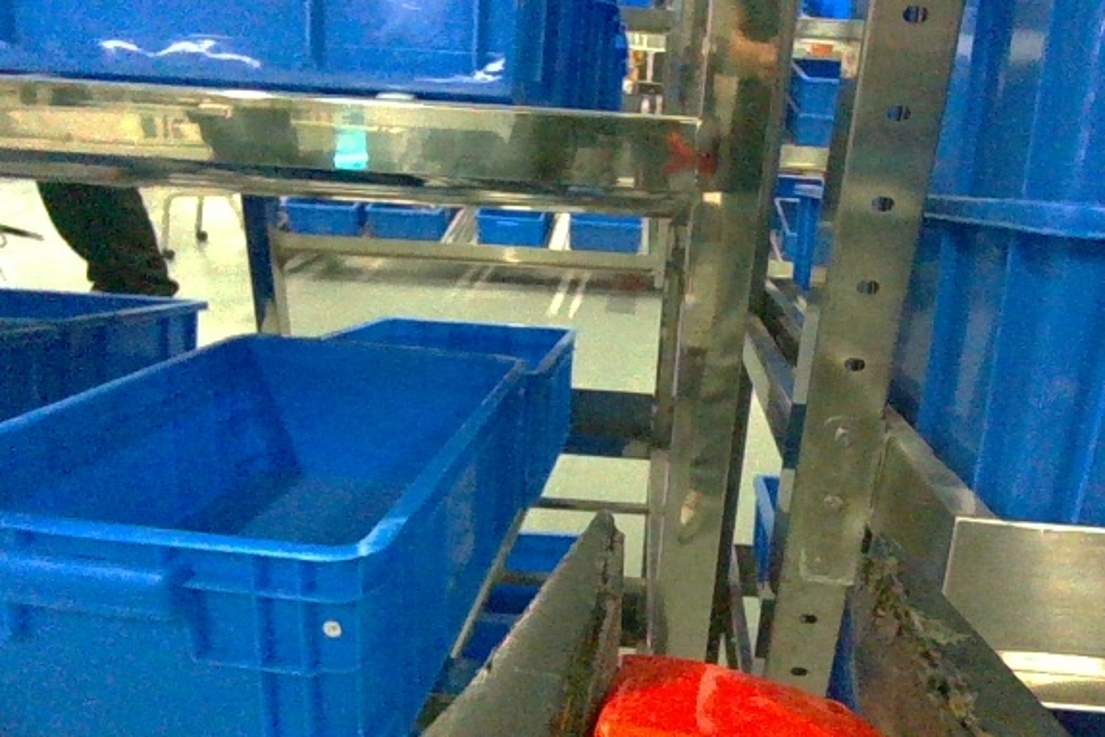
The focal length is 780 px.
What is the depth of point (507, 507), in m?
0.764
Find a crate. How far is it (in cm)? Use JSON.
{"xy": [1063, 372], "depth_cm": 36.8}
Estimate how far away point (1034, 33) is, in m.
0.387
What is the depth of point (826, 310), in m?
0.474
